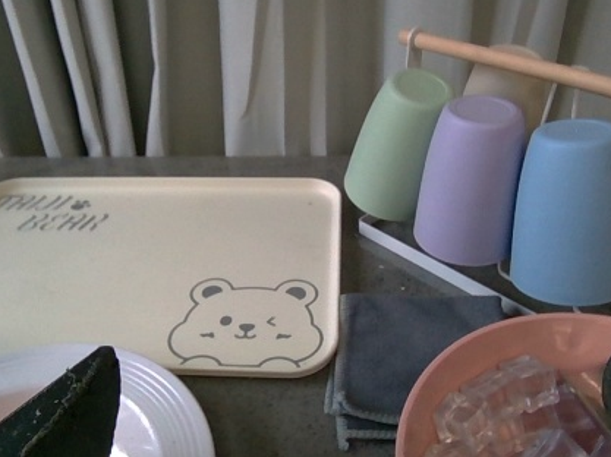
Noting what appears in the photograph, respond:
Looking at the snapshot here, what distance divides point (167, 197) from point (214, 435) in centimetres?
31.4

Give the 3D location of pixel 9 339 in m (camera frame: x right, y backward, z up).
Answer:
(-0.226, -0.445, -0.084)

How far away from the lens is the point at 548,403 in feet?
0.970

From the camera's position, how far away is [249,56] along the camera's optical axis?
59.9 centimetres

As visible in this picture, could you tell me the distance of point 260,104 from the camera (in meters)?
0.644

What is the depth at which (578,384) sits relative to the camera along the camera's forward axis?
30.8 cm

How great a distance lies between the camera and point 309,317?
1.480 ft

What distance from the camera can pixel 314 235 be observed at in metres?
0.550

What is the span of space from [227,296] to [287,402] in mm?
119

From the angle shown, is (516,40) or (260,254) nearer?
(260,254)

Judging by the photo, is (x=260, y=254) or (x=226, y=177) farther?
(x=226, y=177)

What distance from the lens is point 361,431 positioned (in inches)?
14.15

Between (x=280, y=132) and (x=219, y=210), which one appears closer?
(x=219, y=210)

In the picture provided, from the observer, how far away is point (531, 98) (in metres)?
0.464

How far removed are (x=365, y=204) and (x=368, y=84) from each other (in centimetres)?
22.8

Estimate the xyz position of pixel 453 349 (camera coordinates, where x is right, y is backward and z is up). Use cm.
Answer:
(7.4, -29.0, -6.0)

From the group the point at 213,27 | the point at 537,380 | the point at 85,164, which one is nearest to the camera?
the point at 537,380

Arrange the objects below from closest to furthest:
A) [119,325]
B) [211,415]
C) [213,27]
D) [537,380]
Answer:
[537,380]
[211,415]
[119,325]
[213,27]

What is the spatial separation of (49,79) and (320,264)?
0.394 m

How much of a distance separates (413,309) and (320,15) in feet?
1.064

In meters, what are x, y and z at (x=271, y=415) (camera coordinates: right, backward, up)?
(-0.022, -0.377, -0.121)

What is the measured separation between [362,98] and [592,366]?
16.95 inches

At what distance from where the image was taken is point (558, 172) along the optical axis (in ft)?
1.139
